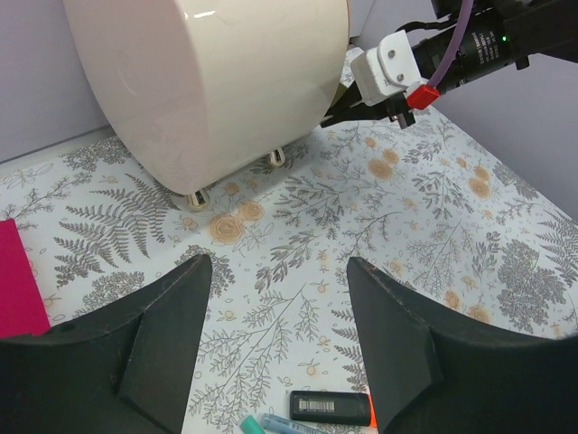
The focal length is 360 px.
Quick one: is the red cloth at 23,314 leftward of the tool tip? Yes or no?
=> Yes
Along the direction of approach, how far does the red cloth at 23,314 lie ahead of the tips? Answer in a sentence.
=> For the fingertips to be even with the red cloth at 23,314, the arm must advance 42 mm.
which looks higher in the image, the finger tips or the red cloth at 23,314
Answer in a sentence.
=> In the image, the finger tips appear higher than the red cloth at 23,314.
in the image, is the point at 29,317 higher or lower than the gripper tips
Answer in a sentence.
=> In the image, the point at 29,317 appears lower than the gripper tips.
